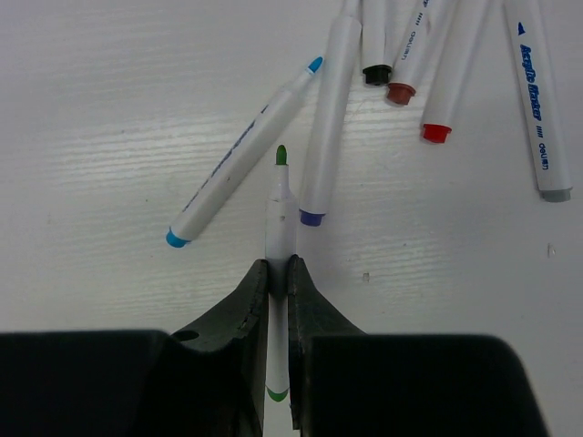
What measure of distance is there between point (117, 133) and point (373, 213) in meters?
0.13

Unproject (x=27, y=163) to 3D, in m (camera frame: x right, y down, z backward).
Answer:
(-0.133, -0.029, -0.178)

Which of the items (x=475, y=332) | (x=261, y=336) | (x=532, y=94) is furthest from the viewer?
(x=475, y=332)

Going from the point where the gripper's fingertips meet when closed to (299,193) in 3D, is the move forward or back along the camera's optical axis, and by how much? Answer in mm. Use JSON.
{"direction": "forward", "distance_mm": 27}

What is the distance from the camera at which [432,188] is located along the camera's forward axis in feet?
0.57

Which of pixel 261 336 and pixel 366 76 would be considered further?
pixel 366 76

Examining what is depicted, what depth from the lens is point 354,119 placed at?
169 mm

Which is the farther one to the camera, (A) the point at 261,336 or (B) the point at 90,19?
(B) the point at 90,19

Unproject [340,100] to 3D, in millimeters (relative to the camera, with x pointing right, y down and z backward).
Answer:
(22, -55, -165)

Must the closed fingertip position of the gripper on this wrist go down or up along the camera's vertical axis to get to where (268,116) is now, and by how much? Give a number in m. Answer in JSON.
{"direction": "up", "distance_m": 0.068}

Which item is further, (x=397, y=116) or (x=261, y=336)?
(x=397, y=116)

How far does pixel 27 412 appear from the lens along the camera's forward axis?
3.1 centimetres

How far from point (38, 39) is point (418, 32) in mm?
175

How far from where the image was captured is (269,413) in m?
0.20

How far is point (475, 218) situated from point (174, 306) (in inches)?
6.32

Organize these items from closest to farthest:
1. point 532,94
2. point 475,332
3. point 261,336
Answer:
1. point 261,336
2. point 532,94
3. point 475,332

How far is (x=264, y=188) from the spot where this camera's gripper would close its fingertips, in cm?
4.6

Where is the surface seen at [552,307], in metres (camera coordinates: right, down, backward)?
(0.135, 0.045, -0.185)

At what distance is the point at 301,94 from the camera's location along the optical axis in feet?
0.55

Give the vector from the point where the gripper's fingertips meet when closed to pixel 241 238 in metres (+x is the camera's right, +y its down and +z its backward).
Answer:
(-0.021, -0.010, -0.033)

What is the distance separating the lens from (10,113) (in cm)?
17.4

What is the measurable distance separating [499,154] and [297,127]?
0.10 meters

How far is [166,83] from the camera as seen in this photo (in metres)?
0.17

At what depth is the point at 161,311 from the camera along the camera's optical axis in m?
0.19

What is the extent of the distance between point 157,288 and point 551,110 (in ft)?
0.69

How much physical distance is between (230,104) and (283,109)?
1.00 inches

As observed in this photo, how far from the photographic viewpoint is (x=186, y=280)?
0.19m
